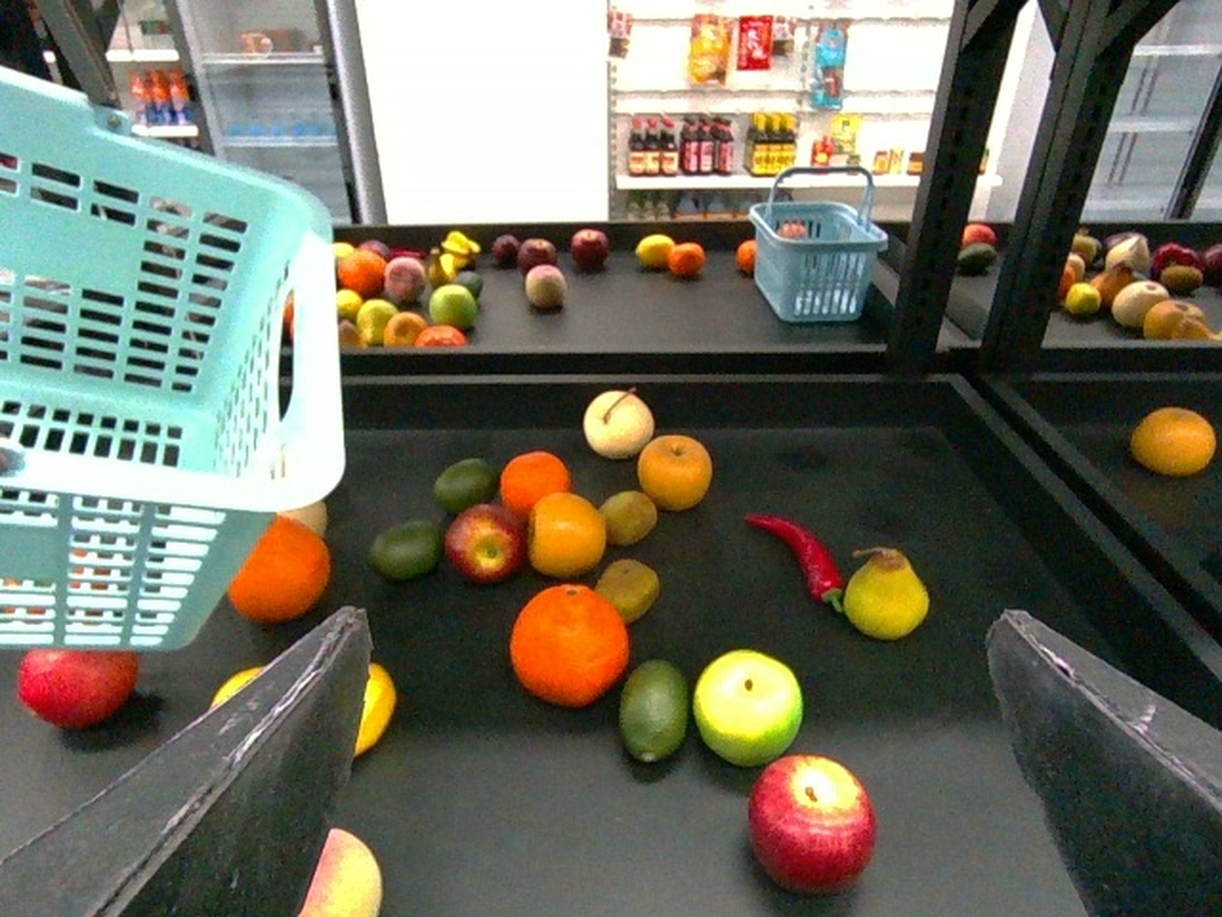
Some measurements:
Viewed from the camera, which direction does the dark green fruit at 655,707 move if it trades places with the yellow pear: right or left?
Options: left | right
right
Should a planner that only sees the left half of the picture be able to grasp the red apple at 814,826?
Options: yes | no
no
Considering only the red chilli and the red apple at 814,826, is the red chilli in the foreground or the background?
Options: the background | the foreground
the background
